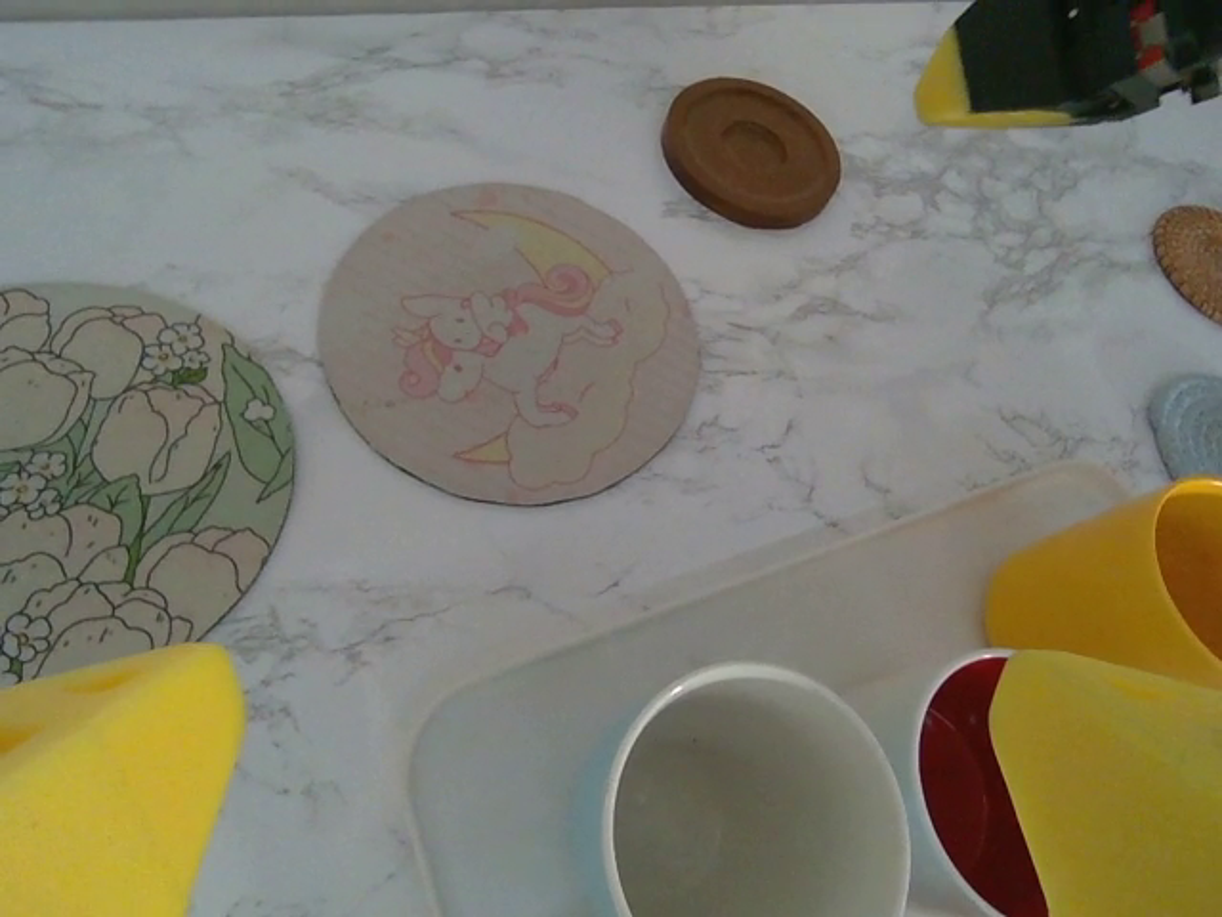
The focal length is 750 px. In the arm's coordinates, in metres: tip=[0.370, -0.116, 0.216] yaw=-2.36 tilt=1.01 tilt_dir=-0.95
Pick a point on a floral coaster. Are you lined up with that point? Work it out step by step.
Floral coaster: at (113, 459)
Going straight down, the gripper lands at: (487, 781)
Offset right in the picture ≈ -0.155 m
Offset up in the picture ≈ 0.111 m
Picture right, in the arm's axes = (cos(yaw), sin(yaw)) = (cos(-2.36), sin(-2.36)) = (-0.710, -0.704)
Picture up, in the arm's axes = (-sin(yaw), cos(yaw)) = (0.704, -0.710)
Move = offset right × picture right + offset up × picture up = -0.155 × (-0.710, -0.704) + 0.111 × (0.704, -0.710) = (0.188, 0.030) m
Target = tip + move = (0.370, -0.116) + (0.188, 0.030) = (0.558, -0.086) m
Length of the move = √(0.188² + 0.030²) = 0.190 m
Lined up (within 0.02 m)? 0.190 ≥ 0.02, so no
